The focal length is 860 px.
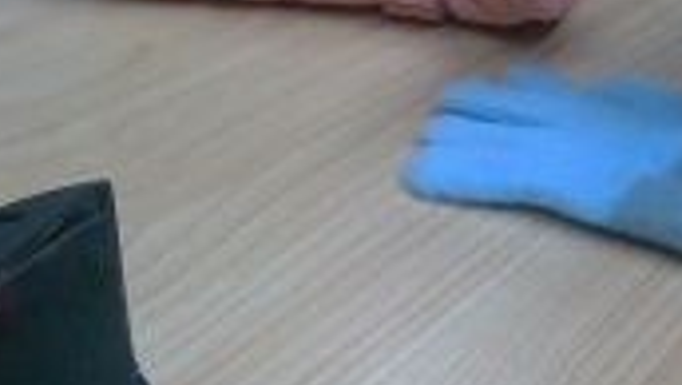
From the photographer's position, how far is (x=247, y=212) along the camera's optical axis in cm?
22.8

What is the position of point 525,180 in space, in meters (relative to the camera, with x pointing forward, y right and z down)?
(0.219, 0.048, -0.003)

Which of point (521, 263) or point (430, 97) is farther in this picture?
point (430, 97)

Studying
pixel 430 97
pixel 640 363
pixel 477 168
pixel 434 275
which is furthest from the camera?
pixel 430 97

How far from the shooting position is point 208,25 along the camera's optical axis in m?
0.327

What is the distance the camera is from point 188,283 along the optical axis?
8.08 inches

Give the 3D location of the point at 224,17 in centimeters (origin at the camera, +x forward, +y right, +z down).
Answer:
(33.3, -4.3, -6.6)

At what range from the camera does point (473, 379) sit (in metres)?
0.174

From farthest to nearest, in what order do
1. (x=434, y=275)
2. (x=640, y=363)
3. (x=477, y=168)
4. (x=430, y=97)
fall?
1. (x=430, y=97)
2. (x=477, y=168)
3. (x=434, y=275)
4. (x=640, y=363)

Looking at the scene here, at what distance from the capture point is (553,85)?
0.263m

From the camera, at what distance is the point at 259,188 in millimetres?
237

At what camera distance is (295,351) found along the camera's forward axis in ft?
0.606

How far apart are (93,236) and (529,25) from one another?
258 millimetres

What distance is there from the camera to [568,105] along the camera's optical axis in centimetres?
24.9

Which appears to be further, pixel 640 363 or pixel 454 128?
pixel 454 128

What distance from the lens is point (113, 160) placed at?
0.252m

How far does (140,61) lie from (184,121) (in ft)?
0.157

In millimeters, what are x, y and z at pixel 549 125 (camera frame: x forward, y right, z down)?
(239, 59, -19)

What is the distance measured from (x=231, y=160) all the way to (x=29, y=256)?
172 millimetres

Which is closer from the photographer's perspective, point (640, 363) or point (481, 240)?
point (640, 363)

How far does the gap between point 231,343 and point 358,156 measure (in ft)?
0.256

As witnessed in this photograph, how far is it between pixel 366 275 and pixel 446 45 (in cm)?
12.9

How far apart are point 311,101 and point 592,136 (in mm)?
90
